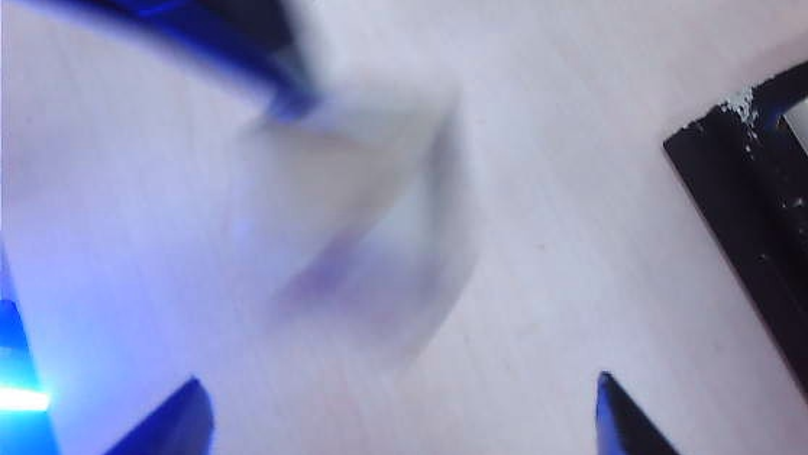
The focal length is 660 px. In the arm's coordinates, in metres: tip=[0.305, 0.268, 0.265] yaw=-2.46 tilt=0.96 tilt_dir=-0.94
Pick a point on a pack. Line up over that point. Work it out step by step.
Pack: pixel (364, 210)
Spot straight below the gripper: (413, 408)
Offset right in the picture ≈ -0.032 m
Offset up in the picture ≈ 0.091 m
Picture right, in the arm's axes = (cos(yaw), sin(yaw)) = (cos(-2.46), sin(-2.46)) = (-0.777, -0.630)
Picture up, in the arm's axes = (-sin(yaw), cos(yaw)) = (0.630, -0.777)
Move = offset right × picture right + offset up × picture up = -0.032 × (-0.777, -0.630) + 0.091 × (0.630, -0.777) = (0.082, -0.051) m
Target = tip + move = (0.305, 0.268) + (0.082, -0.051) = (0.387, 0.217) m
Length of the move = √(0.082² + (-0.051)²) = 0.097 m
Lined up to begin with (within 0.02 m)? 0.097 ≥ 0.02, so no
